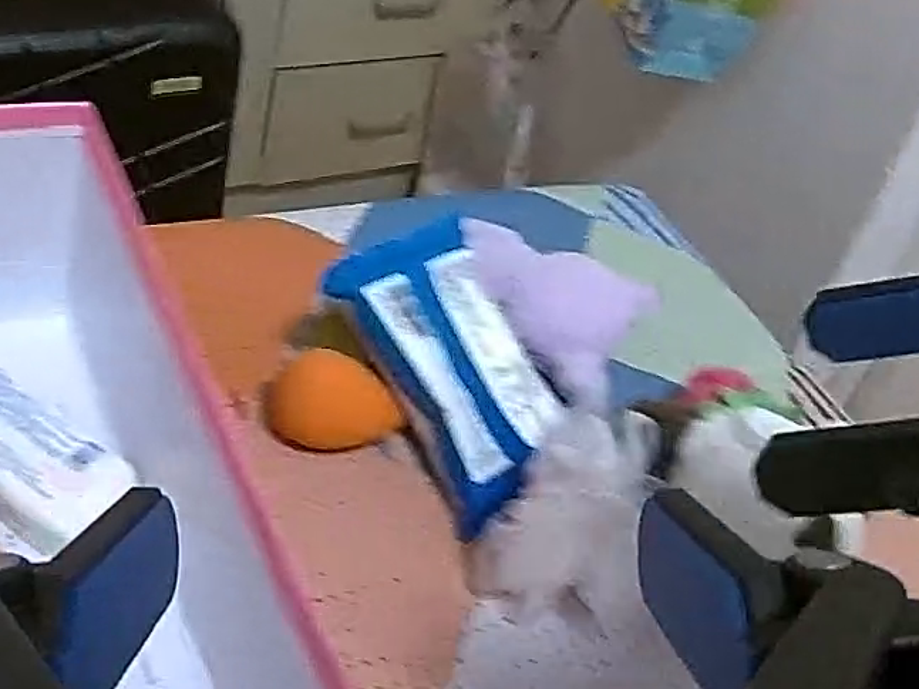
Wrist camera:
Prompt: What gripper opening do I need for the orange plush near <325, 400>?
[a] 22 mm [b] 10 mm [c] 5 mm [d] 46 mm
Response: d

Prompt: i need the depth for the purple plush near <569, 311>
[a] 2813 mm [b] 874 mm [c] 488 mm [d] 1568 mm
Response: c

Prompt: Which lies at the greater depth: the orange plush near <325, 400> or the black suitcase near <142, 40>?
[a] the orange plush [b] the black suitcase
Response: b

